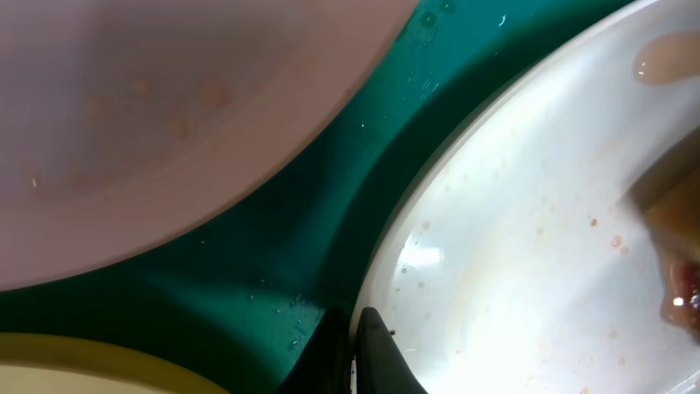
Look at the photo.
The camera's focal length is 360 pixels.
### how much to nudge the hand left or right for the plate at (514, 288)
5.0 centimetres right

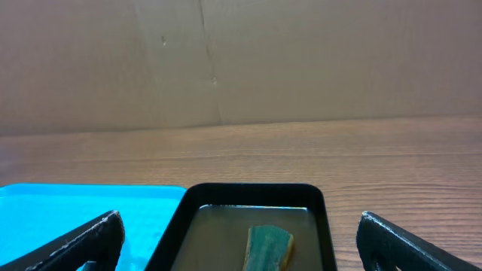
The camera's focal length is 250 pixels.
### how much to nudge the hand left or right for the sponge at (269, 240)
3.4 centimetres right

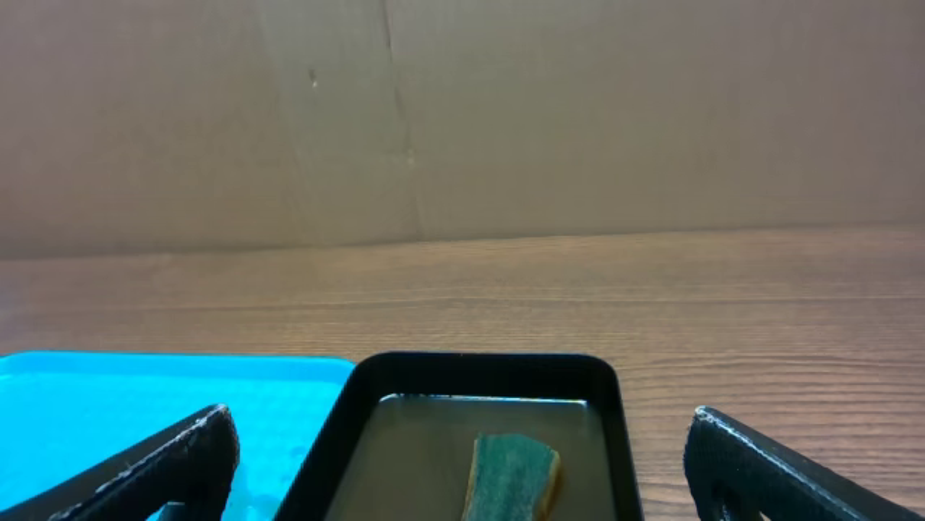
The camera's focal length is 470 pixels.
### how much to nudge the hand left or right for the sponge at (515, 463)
3.2 centimetres right

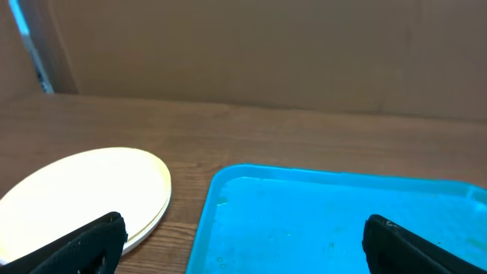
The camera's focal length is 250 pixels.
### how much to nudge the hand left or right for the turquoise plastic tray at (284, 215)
5.1 centimetres right

